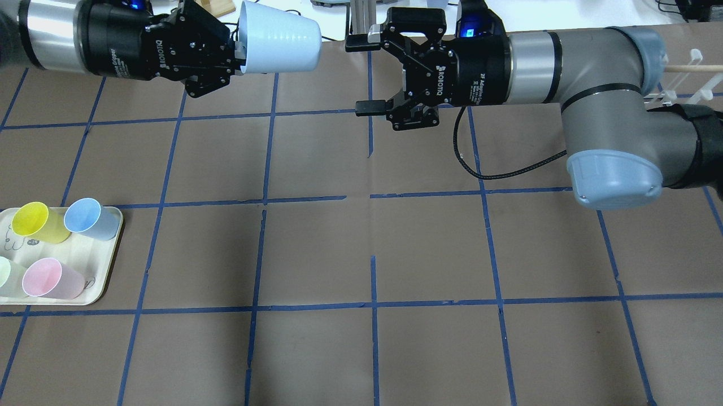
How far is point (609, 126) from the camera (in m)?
0.375
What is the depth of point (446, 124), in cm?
94.9
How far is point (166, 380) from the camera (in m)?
0.746
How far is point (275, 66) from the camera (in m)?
0.441
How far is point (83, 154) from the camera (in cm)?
97.9
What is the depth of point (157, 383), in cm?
74.6
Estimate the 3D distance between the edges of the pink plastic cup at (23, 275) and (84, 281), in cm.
10.1
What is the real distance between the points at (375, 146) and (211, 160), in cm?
39.5
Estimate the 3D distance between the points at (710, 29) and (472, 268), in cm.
93.3
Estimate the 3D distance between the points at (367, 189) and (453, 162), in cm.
20.6
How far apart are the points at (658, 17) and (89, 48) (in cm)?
141.8
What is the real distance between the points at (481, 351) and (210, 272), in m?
0.565
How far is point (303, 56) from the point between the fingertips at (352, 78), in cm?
6.1
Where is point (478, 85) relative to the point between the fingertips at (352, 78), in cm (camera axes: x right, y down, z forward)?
13.5, 2.1, -4.3
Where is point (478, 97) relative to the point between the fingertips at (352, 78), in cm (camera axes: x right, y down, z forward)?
13.9, 3.1, -3.0
